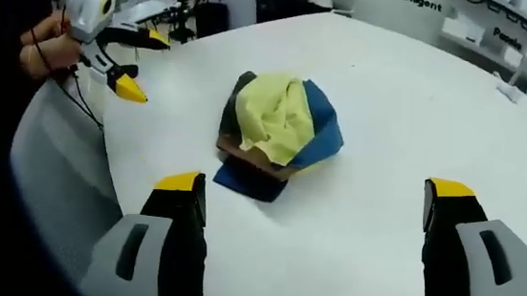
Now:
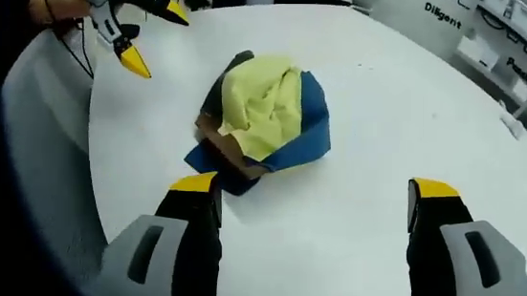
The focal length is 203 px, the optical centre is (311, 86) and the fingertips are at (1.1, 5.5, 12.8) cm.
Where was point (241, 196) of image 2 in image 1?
[273, 200]
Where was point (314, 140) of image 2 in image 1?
[327, 139]
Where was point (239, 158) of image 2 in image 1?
[268, 165]
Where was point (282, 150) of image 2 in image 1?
[301, 152]
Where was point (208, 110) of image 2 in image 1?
[227, 131]
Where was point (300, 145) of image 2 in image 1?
[316, 145]
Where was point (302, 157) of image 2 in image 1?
[319, 155]
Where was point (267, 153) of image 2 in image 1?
[289, 157]
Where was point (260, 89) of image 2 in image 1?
[270, 103]
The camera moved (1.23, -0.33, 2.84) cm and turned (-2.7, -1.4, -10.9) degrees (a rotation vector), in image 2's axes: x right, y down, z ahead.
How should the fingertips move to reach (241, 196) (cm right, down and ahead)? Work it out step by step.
Match in image 1: (273, 200)
Lens distortion: too large to triangulate
Depth ≈ 18.6 cm
Right of the camera ≈ -7.6 cm
Down from the camera ≈ 11.9 cm
From the fingertips = (right, down, depth) − fingertips = (-7.6, 11.9, 18.6) − (1.1, 5.5, 12.8) = (-8.7, 6.4, 5.8) cm
Is that point where the fingertips would close? no
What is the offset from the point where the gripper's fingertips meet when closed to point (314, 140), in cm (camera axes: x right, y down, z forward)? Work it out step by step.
Match in image 1: (327, 139)
Lens distortion: small
Corrected for the turn = (327, 139) rotated by (2.7, 1.4, 10.9) degrees = (322, 132)
Parallax in x = 322 − 314 = 8 px, too small to triangulate
Depth ≈ 20.8 cm
Right of the camera ≈ 0.3 cm
Down from the camera ≈ 5.7 cm
From the fingertips = (right, down, depth) − fingertips = (0.3, 5.7, 20.8) − (1.1, 5.5, 12.8) = (-0.8, 0.2, 8.0) cm
Is that point where the fingertips would close? no
